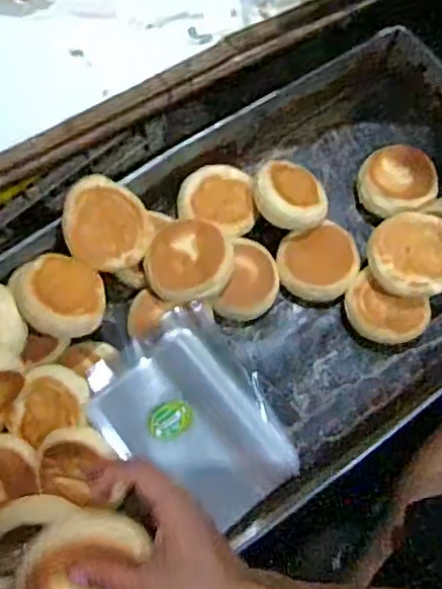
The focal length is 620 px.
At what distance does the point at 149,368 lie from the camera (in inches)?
25.21

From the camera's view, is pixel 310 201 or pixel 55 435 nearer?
pixel 55 435

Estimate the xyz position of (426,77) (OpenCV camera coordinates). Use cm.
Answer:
(25.4, -26.8, 79.4)

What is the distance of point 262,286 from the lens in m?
0.712

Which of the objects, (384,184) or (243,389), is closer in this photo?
(243,389)

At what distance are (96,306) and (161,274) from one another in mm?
77

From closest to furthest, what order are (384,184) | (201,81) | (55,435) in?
1. (55,435)
2. (201,81)
3. (384,184)

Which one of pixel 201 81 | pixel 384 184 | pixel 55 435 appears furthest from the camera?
pixel 384 184

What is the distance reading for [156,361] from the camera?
2.130 ft

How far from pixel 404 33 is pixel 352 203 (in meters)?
0.213

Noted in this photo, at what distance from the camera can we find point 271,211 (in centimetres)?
70.9

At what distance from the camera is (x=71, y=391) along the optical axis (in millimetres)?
624

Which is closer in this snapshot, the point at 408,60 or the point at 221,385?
the point at 221,385

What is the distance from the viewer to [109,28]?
69.1 centimetres

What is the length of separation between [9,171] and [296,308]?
1.141 feet

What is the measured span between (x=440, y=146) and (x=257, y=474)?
47.5 cm

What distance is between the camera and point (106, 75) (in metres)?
0.665

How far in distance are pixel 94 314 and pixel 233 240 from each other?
17.7 centimetres

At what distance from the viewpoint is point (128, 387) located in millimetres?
633

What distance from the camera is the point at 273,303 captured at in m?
0.722

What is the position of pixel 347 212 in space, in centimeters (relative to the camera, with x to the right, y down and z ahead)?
(15.7, -10.2, 78.4)

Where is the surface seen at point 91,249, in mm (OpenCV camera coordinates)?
(-138, -48, 657)

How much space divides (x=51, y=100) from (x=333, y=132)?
362mm
